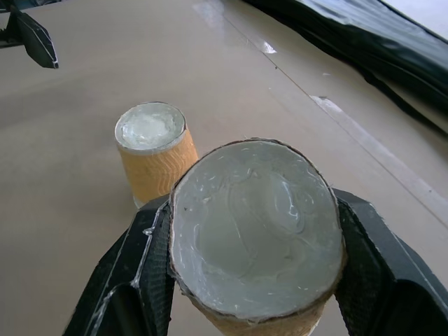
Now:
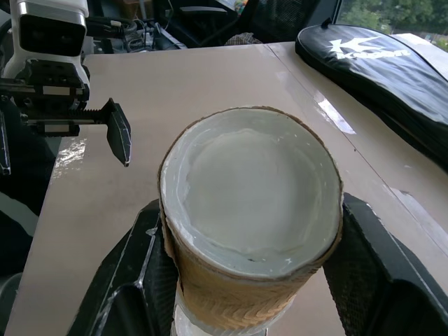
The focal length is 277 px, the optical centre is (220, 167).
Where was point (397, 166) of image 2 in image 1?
[316, 75]
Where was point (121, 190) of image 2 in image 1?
[48, 154]
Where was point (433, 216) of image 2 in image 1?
[348, 113]
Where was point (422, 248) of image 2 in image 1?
[339, 142]
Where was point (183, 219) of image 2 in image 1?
moved
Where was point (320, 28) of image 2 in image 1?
out of view
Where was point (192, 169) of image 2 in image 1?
moved
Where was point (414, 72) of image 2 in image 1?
out of view
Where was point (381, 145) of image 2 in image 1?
[300, 58]
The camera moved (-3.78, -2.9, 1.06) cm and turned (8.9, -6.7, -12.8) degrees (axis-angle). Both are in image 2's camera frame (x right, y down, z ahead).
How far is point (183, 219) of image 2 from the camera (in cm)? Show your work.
In image 1: it moved, so can't triangulate
Estimated depth ~ 6.9 cm
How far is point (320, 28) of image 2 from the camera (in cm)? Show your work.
In image 1: out of view, so can't triangulate
Estimated depth ~ 60.8 cm
